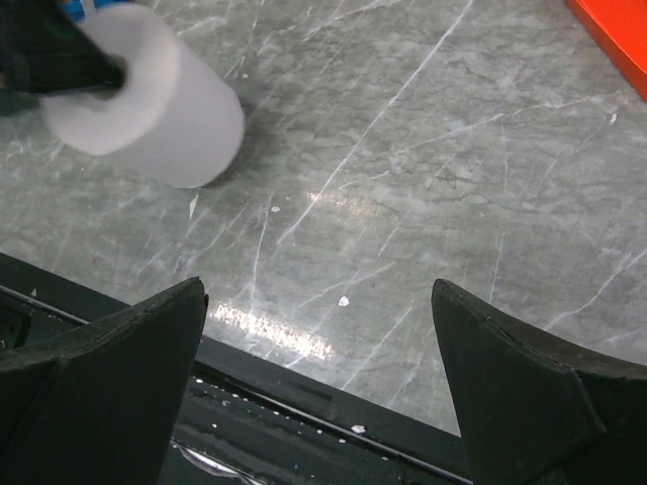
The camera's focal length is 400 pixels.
Q: From the camera's point of view, which way should the gripper move to reach the roll, right or left?
A: left
Q: Suppose the right side of the image were blacked out. Would the roll be hidden?
A: no
